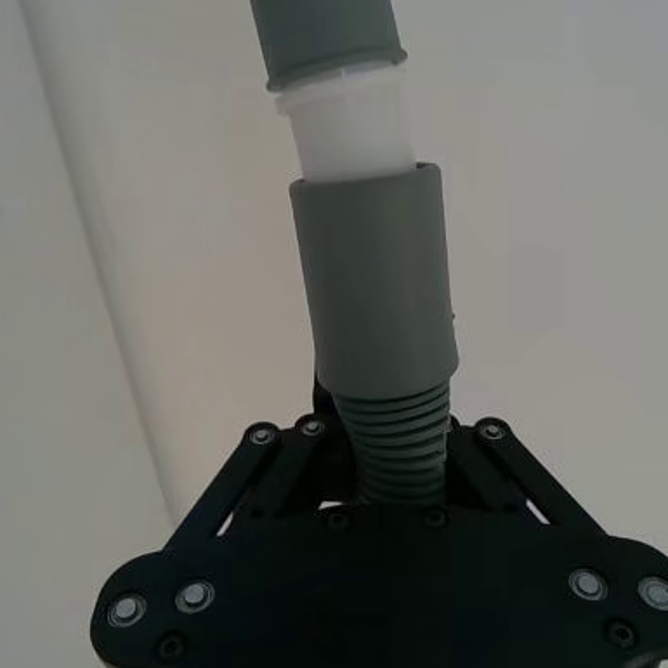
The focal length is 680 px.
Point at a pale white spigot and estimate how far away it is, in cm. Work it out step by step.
Pixel: (346, 125)
Opposite edges: (337, 72), (351, 177)
Span in the image = √((351 − 337)² + (177 − 72)²) = 106 px
Physical span ≈ 2.0 cm
Distance = focal length × physical span ÷ span in the image = 680 × 2.0 ÷ 106 = 12.8 cm
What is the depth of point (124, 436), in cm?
28.4
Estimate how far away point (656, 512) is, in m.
0.363
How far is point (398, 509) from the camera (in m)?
0.117
